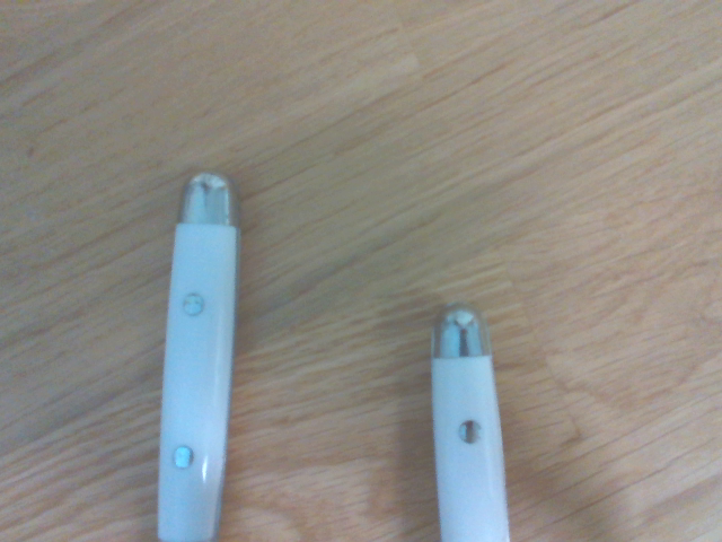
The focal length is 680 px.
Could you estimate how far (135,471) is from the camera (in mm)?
173

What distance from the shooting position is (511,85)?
17.6 centimetres

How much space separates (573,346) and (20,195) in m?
0.15

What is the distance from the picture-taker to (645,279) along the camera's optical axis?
6.70 inches

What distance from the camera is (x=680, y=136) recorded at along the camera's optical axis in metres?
0.17

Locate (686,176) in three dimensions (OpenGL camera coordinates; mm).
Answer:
(80, 22, -172)

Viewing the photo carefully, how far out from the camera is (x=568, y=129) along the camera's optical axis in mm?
174

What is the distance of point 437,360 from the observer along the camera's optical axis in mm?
160

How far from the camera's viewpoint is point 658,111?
0.17m

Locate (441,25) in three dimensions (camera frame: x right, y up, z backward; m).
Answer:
(0.020, 0.062, -0.178)

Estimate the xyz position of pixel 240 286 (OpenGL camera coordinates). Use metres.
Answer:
(-0.031, -0.006, -0.175)

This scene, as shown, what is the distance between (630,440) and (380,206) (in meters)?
0.08

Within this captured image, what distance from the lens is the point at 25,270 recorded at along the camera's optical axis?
0.18 metres

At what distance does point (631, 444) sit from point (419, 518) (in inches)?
2.15

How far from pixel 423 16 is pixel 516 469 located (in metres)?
0.12

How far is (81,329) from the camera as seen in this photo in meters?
0.18

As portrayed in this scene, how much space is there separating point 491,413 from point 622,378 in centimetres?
3.7
